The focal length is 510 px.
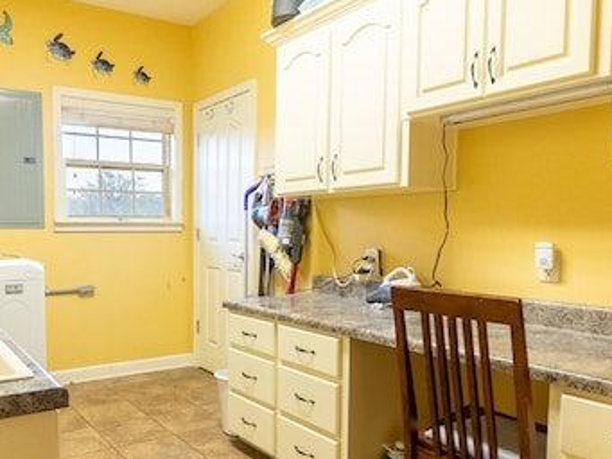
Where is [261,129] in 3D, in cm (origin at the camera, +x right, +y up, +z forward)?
(-32, 66, 342)

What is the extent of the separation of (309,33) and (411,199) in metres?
0.96

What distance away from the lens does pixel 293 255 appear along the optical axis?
2992 millimetres

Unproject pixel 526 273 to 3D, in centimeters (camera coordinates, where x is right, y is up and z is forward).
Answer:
(82, -17, 215)

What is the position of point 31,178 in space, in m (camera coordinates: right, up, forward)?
(-1.93, 0.36, 3.31)

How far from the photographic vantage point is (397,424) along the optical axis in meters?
2.24

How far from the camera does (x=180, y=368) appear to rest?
4051 mm

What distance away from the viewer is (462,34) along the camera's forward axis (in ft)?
6.29

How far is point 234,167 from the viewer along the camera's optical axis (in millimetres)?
3655

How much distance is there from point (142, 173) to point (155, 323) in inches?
48.0

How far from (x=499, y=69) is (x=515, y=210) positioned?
1.99ft

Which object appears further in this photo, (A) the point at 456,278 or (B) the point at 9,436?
(A) the point at 456,278

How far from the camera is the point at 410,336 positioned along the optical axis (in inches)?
71.5

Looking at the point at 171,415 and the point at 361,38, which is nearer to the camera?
the point at 361,38

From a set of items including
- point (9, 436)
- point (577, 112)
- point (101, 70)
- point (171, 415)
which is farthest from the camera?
point (101, 70)

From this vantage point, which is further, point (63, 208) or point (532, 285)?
point (63, 208)

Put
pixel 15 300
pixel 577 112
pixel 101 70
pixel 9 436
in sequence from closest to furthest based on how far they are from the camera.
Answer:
1. pixel 9 436
2. pixel 577 112
3. pixel 15 300
4. pixel 101 70

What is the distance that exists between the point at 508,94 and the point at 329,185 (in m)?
0.90

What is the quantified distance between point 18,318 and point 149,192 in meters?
1.64

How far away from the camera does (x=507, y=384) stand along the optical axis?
2.19m

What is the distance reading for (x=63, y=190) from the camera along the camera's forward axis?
3479mm

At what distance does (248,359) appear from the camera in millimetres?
2460

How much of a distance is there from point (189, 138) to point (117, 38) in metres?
0.94
